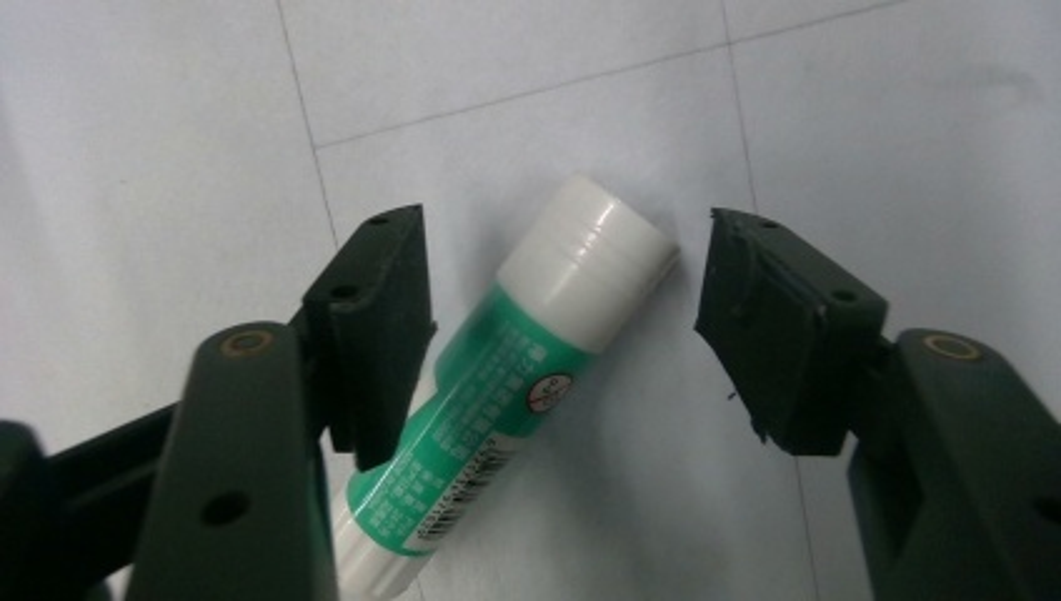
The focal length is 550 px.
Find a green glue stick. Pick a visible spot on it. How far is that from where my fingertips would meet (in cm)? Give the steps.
Where the fingertips would meet: pixel (554, 277), depth ≈ 10.8 cm
Green glue stick: pixel (591, 259), depth ≈ 9.8 cm
Forward = object depth - fingertip depth = 9.8 - 10.8 = -1.0 cm
Right of the fingertips ≈ 0.6 cm
Down from the fingertips ≈ -0.3 cm
Total distance = √(forward² + right² + down²) = √((-1.0)² + 0.6² + (-0.3)²) = 1.2 cm
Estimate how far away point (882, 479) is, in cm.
7.1
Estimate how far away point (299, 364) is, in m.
0.069
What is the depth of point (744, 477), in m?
0.121
